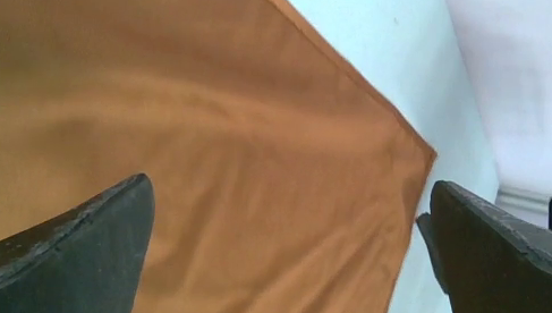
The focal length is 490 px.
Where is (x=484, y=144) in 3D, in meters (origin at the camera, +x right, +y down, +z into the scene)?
(0.313, -0.018, 0.719)

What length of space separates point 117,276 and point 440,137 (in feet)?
1.551

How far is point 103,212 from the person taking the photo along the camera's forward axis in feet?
0.385

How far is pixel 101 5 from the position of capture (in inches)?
7.10

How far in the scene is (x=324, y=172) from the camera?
1.115ft

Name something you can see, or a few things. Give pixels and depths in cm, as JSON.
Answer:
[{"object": "cloth", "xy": [150, 144], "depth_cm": 21.3}]

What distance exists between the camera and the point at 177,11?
0.209 metres

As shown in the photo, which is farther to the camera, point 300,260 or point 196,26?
point 300,260

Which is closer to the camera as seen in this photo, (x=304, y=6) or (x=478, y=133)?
(x=304, y=6)

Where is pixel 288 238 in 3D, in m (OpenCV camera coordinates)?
(0.008, 0.053, 0.318)

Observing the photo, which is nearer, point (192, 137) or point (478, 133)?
point (192, 137)

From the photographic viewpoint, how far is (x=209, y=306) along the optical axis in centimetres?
26.7

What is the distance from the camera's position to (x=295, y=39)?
0.282 metres

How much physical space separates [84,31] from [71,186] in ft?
0.190

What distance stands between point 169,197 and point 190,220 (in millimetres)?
20

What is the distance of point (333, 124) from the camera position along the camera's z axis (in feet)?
1.112

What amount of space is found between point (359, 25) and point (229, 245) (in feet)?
0.595

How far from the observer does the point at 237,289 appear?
0.284 meters
